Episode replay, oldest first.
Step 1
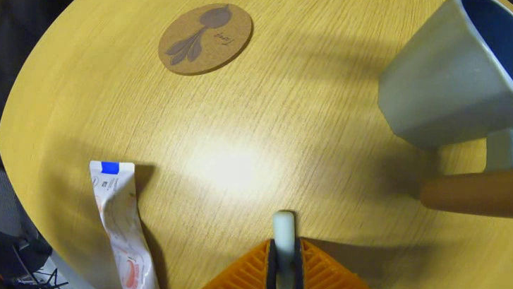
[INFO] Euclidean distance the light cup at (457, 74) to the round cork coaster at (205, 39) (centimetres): 17.7
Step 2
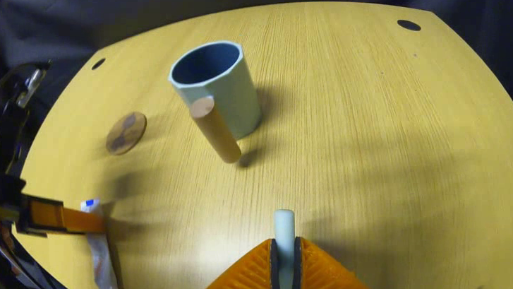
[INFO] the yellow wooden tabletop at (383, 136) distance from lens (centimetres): 23.4
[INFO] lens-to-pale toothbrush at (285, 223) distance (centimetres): 13.1
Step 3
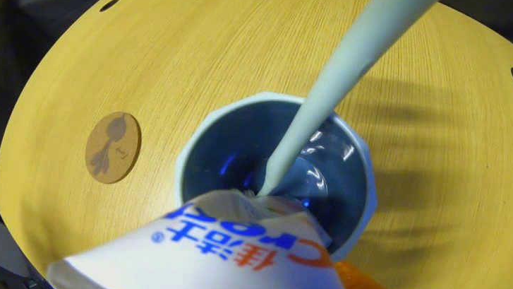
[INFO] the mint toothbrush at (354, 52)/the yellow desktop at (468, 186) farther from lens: yellow desktop
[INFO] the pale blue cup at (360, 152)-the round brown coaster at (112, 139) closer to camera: pale blue cup
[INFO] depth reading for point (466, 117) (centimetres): 16.6
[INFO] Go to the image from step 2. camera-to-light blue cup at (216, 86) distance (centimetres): 19.4
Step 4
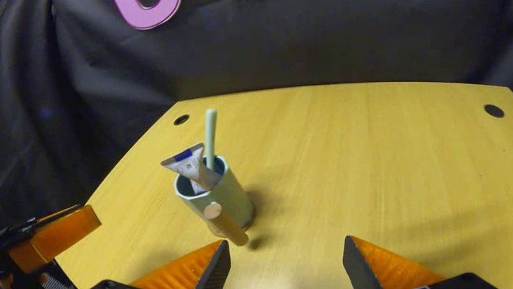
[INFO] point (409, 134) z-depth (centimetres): 41.6
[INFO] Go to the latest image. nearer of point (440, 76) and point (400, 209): point (400, 209)
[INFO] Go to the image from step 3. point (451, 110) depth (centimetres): 17.2
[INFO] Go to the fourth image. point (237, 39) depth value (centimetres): 58.7
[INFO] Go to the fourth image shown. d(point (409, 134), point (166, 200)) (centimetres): 58.8
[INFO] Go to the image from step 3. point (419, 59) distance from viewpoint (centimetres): 19.7
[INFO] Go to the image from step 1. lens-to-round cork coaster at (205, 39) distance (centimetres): 16.8
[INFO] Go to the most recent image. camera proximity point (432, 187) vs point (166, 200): point (432, 187)
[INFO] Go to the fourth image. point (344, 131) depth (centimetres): 48.5
